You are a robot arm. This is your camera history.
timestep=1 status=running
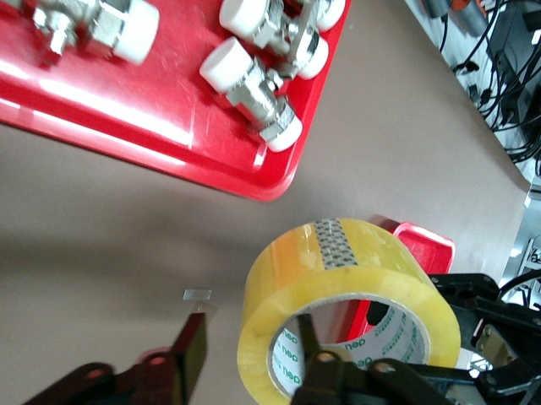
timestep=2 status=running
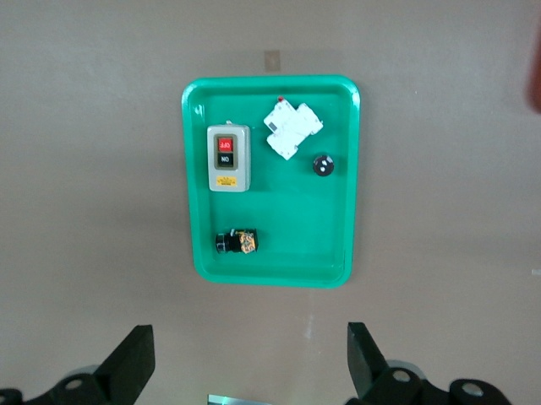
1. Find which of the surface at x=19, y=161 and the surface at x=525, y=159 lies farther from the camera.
The surface at x=19, y=161.
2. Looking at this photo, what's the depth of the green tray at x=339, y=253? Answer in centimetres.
54.2 cm.
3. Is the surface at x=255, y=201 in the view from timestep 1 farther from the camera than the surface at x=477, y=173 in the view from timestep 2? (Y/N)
N.
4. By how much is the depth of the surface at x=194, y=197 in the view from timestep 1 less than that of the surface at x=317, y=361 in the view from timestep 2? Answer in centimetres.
30.3 cm.
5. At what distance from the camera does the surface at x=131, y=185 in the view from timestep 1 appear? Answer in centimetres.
27.5 cm.
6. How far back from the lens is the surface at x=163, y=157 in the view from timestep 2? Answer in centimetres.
54.7 cm.
